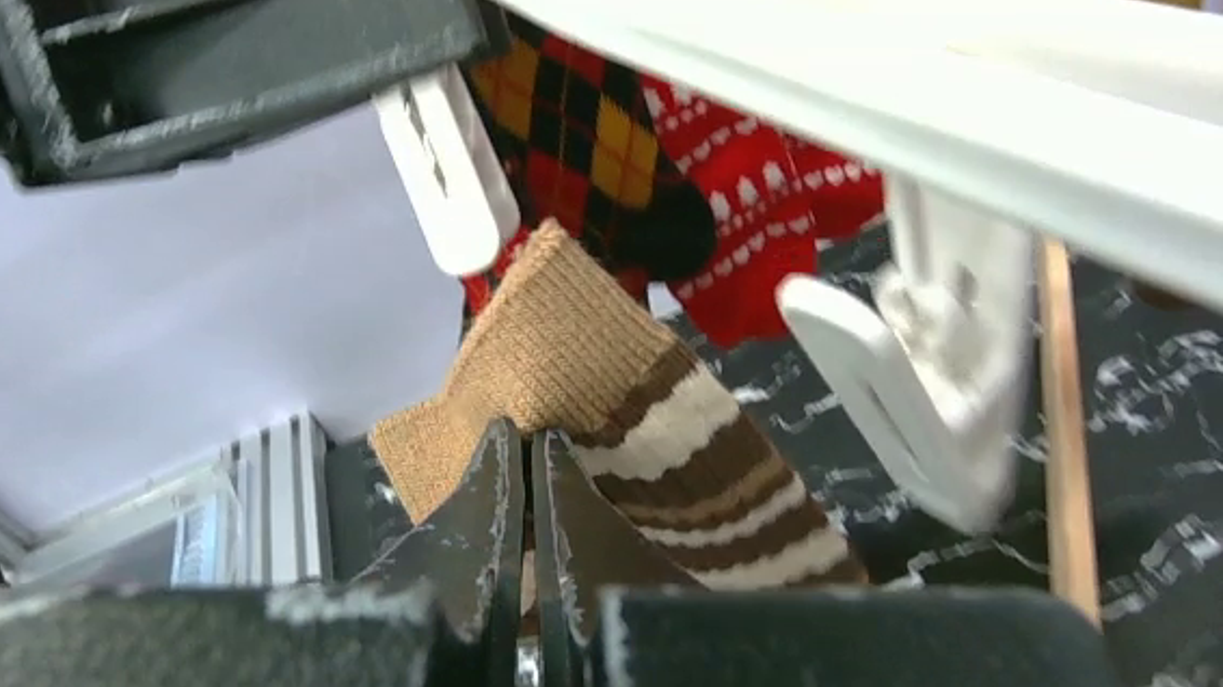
> From the camera's view, which of the two is not the leftmost: the brown-and-cream striped sock at (640, 433) or the white clip at (450, 173)?
the brown-and-cream striped sock
> Cutting away the image from the top down, is the brown-and-cream striped sock at (640, 433) gone before the white clip at (450, 173)?
no
> If a vertical line is drawn on the image halfway between the brown-and-cream striped sock at (640, 433) and the white clip at (450, 173), is the brown-and-cream striped sock at (640, 433) to its left or right?
right
